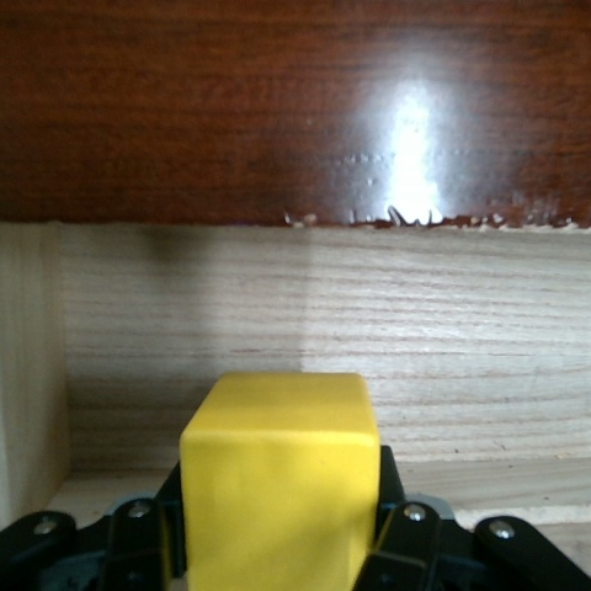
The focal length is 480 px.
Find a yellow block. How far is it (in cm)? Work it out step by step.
Location: (278, 448)
Edge pixels: (182, 482), (378, 482)
Apparent size = 378 − 182 = 196 px
Physical size ≈ 4.9 cm
Depth = focal length × physical size ÷ apparent size = 480 × 4.9 ÷ 196 = 12.0 cm
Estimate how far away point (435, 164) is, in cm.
12.3
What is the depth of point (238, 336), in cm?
21.0
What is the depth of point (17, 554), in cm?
9.9
